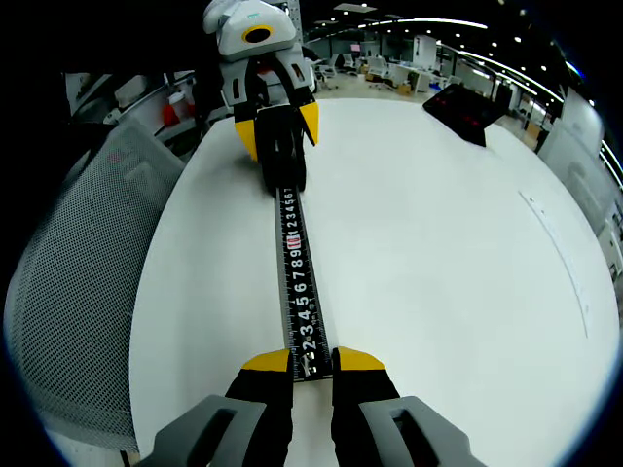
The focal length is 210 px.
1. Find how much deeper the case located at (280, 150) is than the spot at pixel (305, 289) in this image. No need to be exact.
Roughly 0.04 metres
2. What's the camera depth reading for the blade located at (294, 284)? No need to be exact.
Roughly 0.14 metres
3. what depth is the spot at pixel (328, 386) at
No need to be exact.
Roughly 0.11 metres
